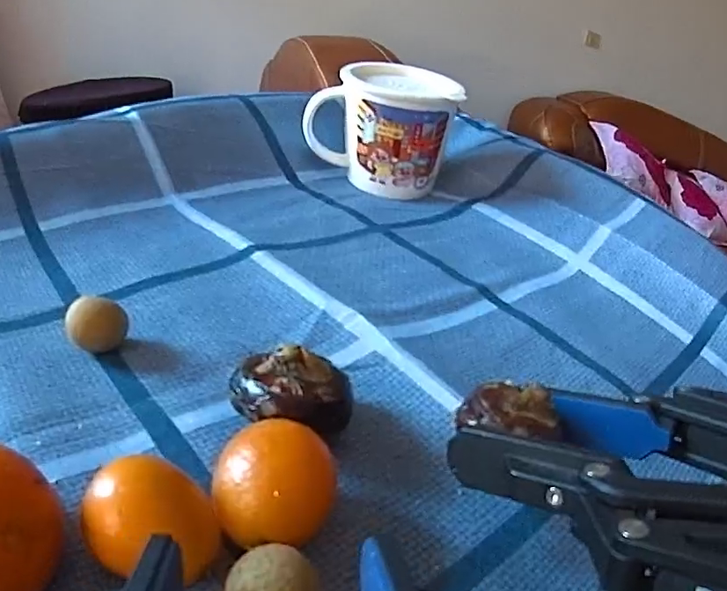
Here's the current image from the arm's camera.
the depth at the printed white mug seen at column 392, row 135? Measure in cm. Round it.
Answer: Estimated at 40 centimeters.
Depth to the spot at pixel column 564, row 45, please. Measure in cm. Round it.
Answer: Around 246 centimeters.
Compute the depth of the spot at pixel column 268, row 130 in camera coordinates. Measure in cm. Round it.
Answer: 44 centimeters.
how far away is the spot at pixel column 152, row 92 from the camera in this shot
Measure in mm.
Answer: Estimated at 1802 millimeters.
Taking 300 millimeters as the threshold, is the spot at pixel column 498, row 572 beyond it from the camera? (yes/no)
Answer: No
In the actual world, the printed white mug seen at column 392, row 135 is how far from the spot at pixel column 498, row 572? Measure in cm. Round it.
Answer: Just about 33 centimeters.
